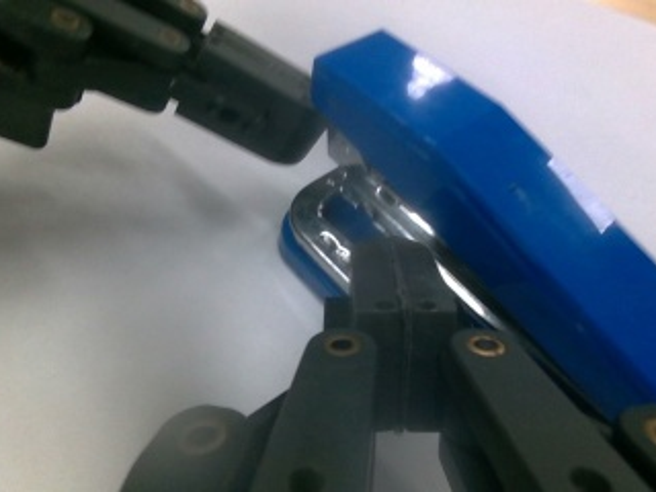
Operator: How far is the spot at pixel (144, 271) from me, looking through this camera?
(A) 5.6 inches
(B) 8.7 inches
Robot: A
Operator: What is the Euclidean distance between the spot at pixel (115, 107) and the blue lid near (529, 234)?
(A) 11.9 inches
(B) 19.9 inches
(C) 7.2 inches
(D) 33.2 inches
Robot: C
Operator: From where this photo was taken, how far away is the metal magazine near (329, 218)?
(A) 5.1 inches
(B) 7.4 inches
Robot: A
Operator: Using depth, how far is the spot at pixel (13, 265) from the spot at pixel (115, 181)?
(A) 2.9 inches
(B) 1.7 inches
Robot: B
